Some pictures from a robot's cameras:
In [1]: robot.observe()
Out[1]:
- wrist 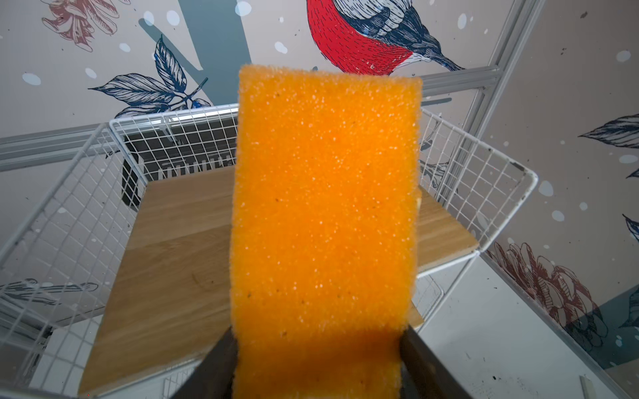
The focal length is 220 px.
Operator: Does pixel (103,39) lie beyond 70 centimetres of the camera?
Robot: No.
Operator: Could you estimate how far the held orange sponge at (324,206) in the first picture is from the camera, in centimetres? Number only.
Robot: 7.5
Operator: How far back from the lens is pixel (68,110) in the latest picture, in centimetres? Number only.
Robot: 35.4
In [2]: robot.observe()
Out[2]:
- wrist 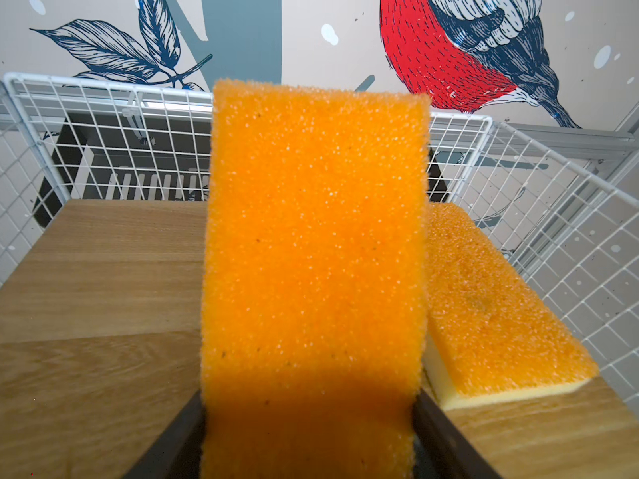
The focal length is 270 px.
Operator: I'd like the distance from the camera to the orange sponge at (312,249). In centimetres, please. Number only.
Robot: 7.0
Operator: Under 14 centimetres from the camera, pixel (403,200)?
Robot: Yes.
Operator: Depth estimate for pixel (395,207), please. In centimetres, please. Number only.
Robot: 7.1
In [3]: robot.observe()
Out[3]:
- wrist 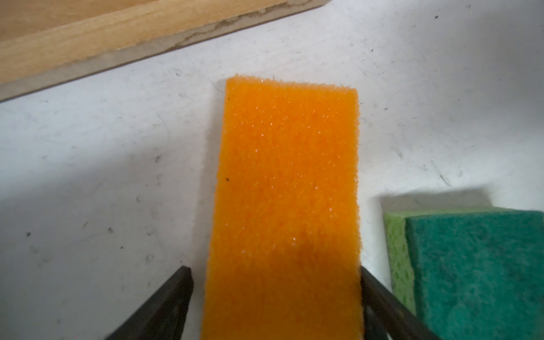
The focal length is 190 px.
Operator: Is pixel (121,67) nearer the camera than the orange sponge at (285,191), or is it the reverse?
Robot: orange sponge at (285,191)
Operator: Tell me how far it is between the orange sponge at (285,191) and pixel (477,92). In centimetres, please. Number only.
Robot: 14.7
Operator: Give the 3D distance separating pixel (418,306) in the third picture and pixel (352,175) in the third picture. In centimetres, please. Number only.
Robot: 6.2
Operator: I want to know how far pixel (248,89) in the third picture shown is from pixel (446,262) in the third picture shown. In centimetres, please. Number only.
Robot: 12.0
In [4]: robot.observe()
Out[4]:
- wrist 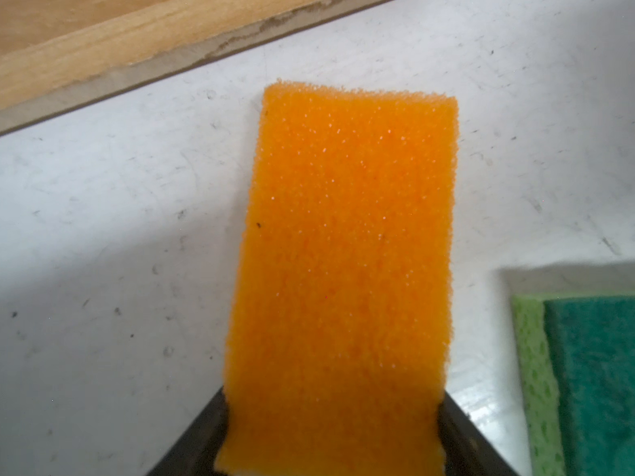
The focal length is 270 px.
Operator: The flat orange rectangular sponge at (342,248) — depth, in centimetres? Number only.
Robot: 8.6
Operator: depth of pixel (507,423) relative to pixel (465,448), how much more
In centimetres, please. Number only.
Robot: 2.9
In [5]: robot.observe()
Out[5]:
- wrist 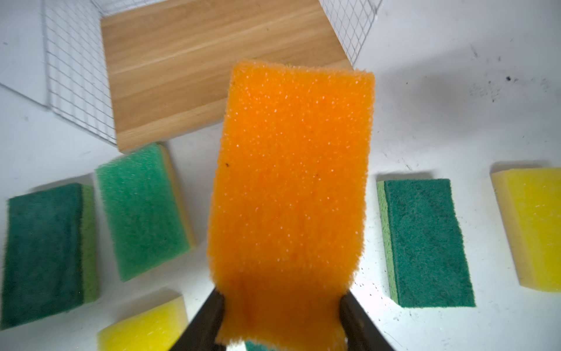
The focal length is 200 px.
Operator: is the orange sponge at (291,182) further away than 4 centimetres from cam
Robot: Yes.
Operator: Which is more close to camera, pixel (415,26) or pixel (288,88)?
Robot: pixel (288,88)
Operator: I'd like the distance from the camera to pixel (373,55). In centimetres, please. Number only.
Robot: 27.0
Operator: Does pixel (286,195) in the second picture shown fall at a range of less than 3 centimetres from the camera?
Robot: No.
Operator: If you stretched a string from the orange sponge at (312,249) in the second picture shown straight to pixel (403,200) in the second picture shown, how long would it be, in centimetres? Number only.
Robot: 2.7
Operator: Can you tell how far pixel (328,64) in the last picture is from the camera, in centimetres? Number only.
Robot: 24.8
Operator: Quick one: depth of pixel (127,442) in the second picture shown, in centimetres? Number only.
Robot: 9.2
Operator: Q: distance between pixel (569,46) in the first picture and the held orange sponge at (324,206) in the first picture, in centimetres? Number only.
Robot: 66.6
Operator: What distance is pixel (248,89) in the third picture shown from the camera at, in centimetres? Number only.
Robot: 9.4
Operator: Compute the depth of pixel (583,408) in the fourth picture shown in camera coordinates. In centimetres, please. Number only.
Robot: 7.5
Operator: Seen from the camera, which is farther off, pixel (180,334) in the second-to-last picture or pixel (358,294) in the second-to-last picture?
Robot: pixel (180,334) in the second-to-last picture
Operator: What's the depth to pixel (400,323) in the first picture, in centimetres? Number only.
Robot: 7.7
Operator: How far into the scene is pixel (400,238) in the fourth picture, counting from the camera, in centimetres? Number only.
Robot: 8.6
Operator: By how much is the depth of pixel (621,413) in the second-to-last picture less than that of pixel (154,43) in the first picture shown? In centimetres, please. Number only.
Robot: 27.0
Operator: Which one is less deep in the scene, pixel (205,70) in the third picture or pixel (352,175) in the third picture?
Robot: pixel (352,175) in the third picture
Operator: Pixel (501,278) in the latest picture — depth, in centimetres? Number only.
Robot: 20.9
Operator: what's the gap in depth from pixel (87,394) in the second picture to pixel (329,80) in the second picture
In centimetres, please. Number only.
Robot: 24.7
